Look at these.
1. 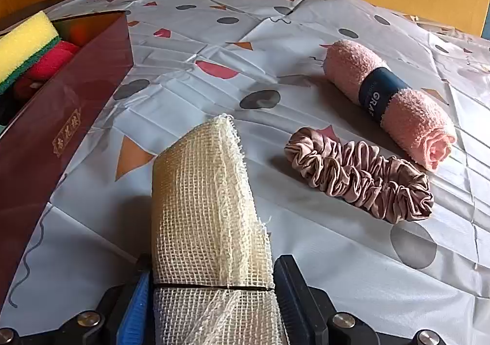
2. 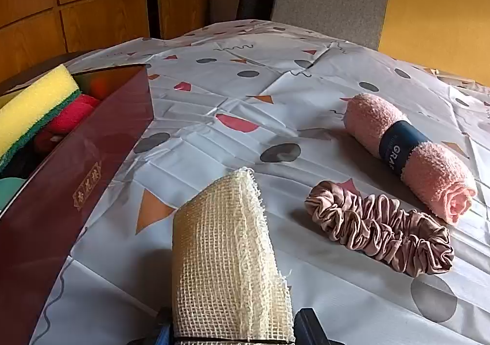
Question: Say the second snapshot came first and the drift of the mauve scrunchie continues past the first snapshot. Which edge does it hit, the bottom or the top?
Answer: the top

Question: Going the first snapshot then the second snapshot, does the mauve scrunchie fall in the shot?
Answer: yes

